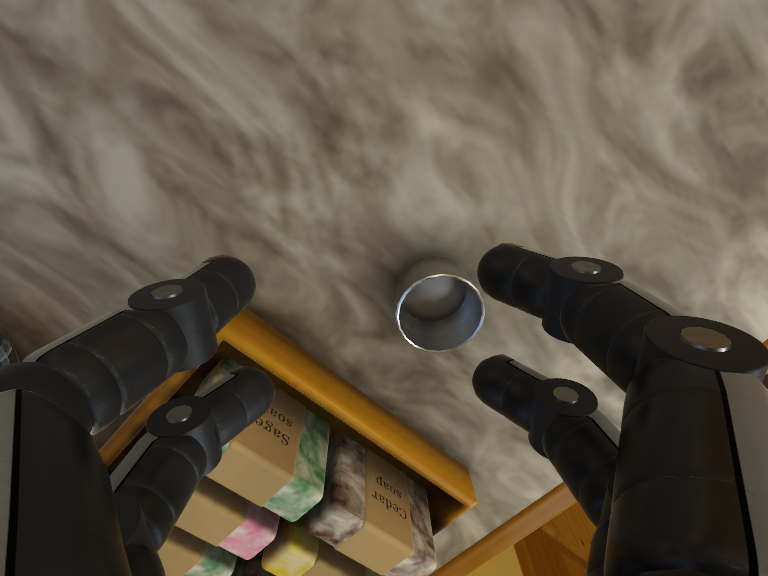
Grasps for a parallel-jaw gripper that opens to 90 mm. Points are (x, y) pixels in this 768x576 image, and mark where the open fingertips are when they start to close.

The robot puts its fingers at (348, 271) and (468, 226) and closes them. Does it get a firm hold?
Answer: No

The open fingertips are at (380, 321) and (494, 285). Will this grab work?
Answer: Yes

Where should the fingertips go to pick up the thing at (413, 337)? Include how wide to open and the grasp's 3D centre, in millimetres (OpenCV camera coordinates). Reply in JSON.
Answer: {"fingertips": [[376, 313], [493, 277]], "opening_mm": 68, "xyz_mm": [28, 4, 253]}

